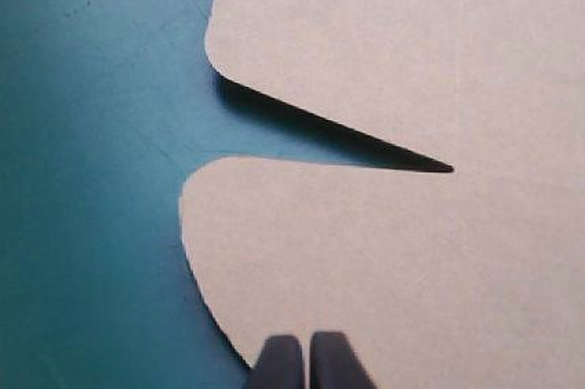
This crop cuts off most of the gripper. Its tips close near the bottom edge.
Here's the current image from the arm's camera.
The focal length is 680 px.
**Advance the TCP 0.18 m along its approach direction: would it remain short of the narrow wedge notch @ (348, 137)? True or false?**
false

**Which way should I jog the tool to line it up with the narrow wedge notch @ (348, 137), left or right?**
The narrow wedge notch @ (348, 137)? right.

